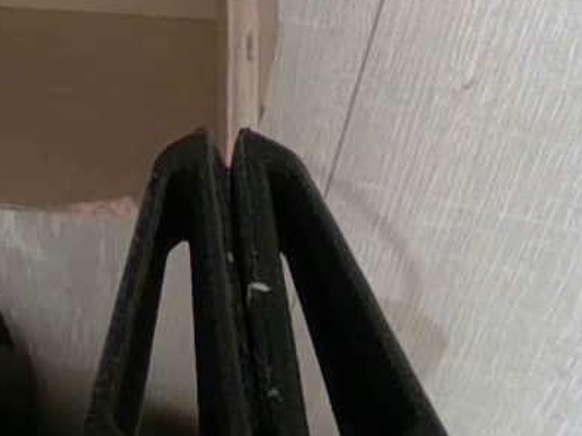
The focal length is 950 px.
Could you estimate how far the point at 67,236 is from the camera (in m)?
0.492

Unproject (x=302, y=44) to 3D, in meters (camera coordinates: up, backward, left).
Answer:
(0.073, -0.403, -0.004)

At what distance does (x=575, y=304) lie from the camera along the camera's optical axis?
484 millimetres

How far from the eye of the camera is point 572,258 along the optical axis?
1.528 ft

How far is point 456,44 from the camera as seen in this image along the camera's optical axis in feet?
1.304

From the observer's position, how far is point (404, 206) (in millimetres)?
456

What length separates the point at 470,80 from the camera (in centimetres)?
40.7

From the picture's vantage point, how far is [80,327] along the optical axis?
0.539 metres

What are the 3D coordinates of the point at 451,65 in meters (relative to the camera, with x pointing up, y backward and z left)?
(0.063, -0.404, -0.064)

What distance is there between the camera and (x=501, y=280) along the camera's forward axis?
479 mm

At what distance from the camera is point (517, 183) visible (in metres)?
0.440
